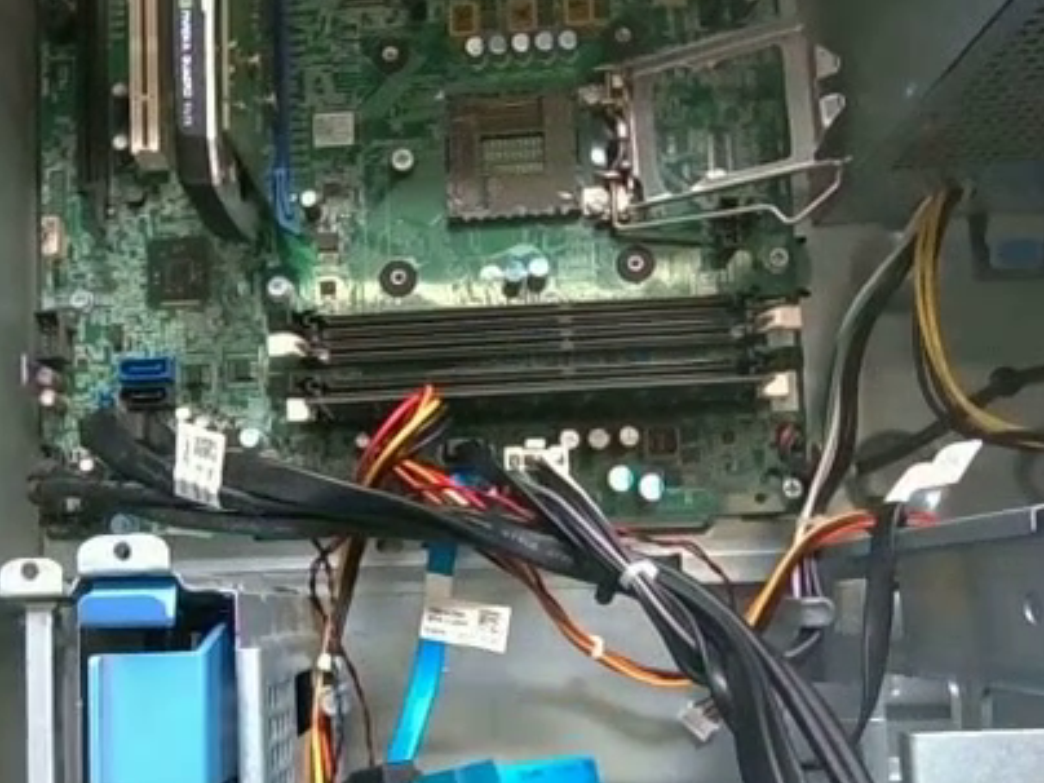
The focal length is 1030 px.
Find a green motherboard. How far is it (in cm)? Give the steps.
Pixel: (425, 158)
Edge pixels: (42, 220), (789, 220)
Size in pixels = 789 − 42 = 747 px
Real size ≈ 23.9 cm
Distance from the camera = focal length × real size / size in pixels = 1030 × 23.9 / 747 = 33.0 cm
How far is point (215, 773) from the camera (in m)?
0.192
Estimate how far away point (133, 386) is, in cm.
33.0
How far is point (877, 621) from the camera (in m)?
0.239
